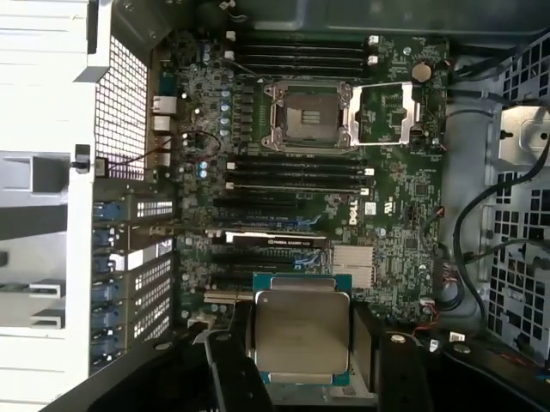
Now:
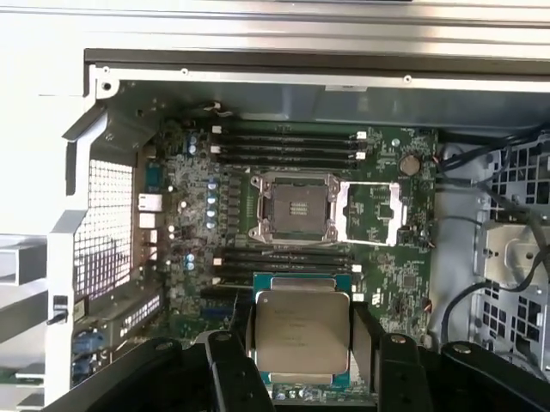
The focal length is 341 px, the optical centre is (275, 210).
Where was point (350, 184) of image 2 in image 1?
[362, 87]
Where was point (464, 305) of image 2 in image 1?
[475, 218]
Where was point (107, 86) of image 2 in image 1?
out of view
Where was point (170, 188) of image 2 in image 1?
[184, 95]
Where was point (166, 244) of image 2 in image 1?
[179, 153]
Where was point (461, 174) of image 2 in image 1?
[472, 87]
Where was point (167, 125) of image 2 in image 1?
[180, 36]
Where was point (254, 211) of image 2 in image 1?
[267, 119]
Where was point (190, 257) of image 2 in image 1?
[203, 164]
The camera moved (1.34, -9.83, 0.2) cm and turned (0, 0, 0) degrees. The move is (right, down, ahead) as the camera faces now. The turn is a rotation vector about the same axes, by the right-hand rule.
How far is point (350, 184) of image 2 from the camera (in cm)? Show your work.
In image 1: (362, 87)
Lens distortion: small
Corrected for the turn = (362, 87) rotated by (0, 0, 0) degrees = (362, 87)
Disparity in y = 87 - 184 = -97 px
Pixels from centre = 87 - 210 = -123 px
Depth = (focal length × move down - pixels from centre × move ahead) / disparity = (341 × (-9.83) - (-123) × 0.2) / (-97) = (-3352.03 - (-24.6)) / (-97) = -3327.43 / (-97) = 34.3 cm
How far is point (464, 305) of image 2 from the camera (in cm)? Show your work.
In image 1: (475, 218)
Lens distortion: small
Corrected for the turn = (475, 218) rotated by (0, 0, 0) degrees = (475, 218)
Disparity in y = 218 - 305 = -87 px
Pixels from centre = 218 - 210 = 8 px
Depth = (focal length × move down - pixels from centre × move ahead) / disparity = (341 × (-9.83) - 8 × 0.2) / (-87) = (-3352.03 - 1.6) / (-87) = -3353.63 / (-87) = 38.5 cm
